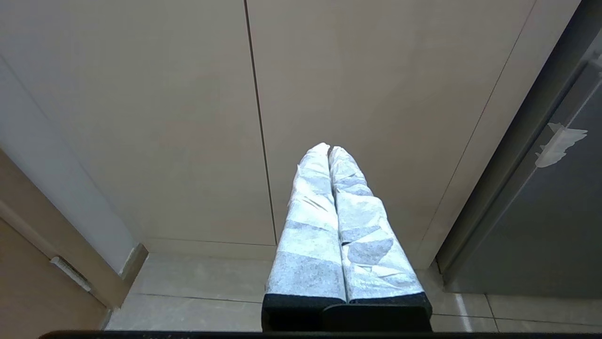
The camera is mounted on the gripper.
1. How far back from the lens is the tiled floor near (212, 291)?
1.013 m
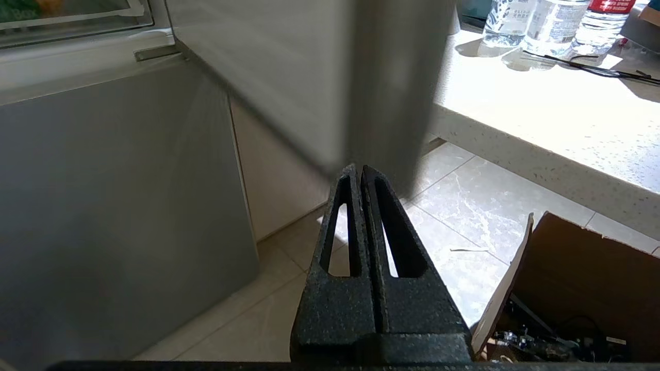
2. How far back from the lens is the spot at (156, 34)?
0.603 m
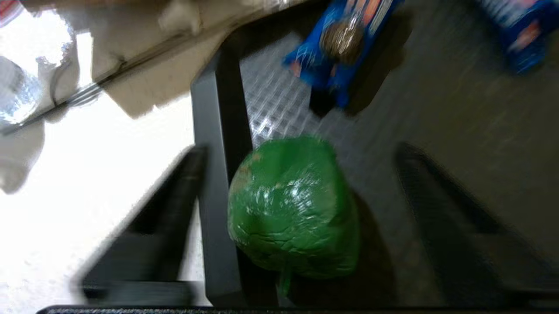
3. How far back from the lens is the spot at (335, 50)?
0.197 m
